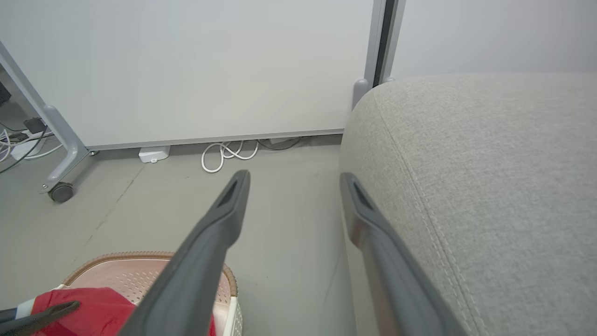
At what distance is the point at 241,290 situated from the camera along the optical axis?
46.7cm

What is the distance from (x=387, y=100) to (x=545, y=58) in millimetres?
646

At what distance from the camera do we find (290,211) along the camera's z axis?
0.611m

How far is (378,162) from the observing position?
27.1cm

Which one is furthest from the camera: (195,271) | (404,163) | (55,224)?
(55,224)

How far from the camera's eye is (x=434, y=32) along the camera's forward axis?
55.6 centimetres

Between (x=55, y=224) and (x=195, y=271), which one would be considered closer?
(x=195, y=271)

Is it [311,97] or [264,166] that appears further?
[264,166]

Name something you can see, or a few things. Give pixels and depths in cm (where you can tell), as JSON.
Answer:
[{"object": "white cable", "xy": [228, 154]}, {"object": "pale wall panel", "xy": [210, 70], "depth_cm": 61.1}]

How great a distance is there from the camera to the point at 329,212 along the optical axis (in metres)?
0.599

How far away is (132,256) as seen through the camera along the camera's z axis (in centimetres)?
36.7

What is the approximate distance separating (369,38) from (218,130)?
1.679ft

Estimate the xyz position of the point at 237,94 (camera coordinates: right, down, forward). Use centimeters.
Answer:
(-17.2, -20.8, 65.8)

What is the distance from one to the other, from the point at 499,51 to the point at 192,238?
83.6 cm

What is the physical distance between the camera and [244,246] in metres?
0.542

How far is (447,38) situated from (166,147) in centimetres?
92.8

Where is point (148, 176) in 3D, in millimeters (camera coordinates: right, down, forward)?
(-487, 32, 743)

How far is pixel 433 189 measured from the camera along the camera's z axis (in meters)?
0.199
